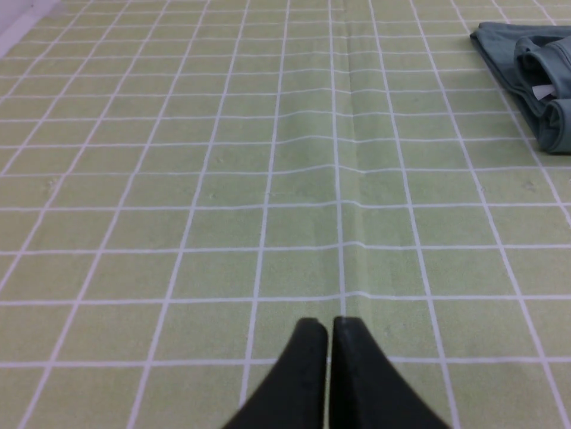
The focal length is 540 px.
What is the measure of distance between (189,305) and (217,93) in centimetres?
23.6

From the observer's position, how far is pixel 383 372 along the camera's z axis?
89 mm

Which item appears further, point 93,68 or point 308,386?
point 93,68

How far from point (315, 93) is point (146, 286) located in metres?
0.237

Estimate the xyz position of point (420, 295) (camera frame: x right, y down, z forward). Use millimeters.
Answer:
(72, 43, 282)

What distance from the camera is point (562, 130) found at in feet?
1.139

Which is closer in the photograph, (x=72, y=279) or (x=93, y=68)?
(x=72, y=279)

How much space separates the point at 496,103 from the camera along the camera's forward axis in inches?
16.90

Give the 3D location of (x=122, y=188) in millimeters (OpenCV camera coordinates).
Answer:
(-109, -17, 371)

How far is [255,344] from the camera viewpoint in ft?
0.875

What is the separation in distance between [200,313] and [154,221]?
3.28 inches

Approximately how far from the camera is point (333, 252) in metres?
0.311

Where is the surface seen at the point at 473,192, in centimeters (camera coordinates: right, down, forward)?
(12.3, -1.5, 34.6)

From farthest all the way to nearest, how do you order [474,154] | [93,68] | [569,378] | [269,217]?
[93,68] → [474,154] → [269,217] → [569,378]

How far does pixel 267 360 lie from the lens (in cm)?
25.8

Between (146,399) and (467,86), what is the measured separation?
36.0cm

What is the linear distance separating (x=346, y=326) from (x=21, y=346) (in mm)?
223

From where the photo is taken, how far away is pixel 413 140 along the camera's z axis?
0.396 metres

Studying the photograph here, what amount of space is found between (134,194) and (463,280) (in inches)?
8.54

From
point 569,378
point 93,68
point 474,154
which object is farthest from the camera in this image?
point 93,68

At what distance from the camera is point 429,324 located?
0.268 metres

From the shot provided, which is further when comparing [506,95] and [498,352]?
[506,95]

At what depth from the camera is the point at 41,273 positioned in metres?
0.312
